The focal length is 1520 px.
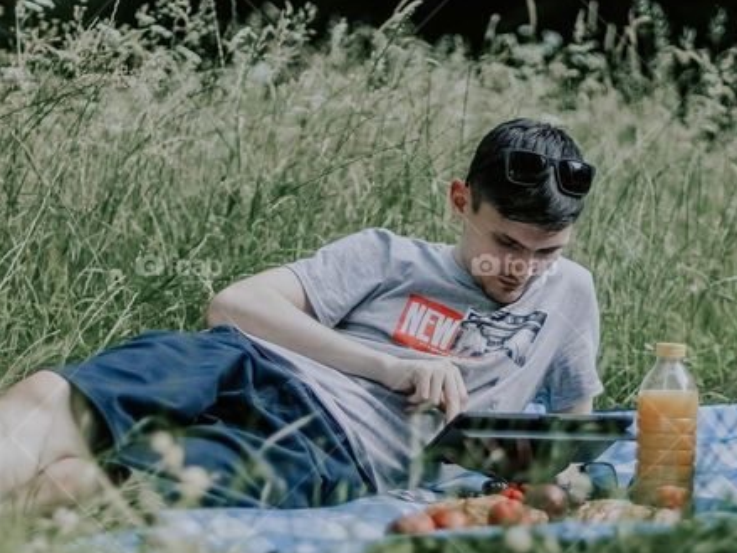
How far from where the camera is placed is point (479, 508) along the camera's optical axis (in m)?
2.66

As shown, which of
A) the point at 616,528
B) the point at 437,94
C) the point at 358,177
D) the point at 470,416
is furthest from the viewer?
the point at 437,94

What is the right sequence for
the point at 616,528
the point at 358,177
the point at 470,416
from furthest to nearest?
1. the point at 358,177
2. the point at 470,416
3. the point at 616,528

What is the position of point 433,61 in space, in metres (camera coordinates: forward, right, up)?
(4.93, 0.21, 0.69)

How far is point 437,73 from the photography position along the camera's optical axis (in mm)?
5209

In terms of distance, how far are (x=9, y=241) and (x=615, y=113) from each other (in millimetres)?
2535

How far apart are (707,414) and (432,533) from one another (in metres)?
1.46

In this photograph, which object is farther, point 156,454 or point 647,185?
point 647,185

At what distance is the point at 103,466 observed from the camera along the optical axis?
114 inches

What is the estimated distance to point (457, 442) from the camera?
9.38 feet

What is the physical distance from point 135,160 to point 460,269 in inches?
49.9

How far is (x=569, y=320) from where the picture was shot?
3.35 meters

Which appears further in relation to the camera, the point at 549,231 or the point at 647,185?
the point at 647,185

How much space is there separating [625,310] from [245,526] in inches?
72.5

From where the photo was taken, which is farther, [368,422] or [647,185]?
[647,185]

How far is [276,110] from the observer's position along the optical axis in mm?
4569

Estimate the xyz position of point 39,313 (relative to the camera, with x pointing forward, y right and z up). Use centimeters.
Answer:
(381, -81, -9)

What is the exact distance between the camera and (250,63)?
473 cm

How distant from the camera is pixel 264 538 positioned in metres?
2.52

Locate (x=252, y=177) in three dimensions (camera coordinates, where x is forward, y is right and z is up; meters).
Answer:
(4.34, -0.32, 0.28)

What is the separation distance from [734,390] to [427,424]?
1.25m

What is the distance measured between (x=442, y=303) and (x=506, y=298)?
0.14 meters

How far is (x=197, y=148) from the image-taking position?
4.43m
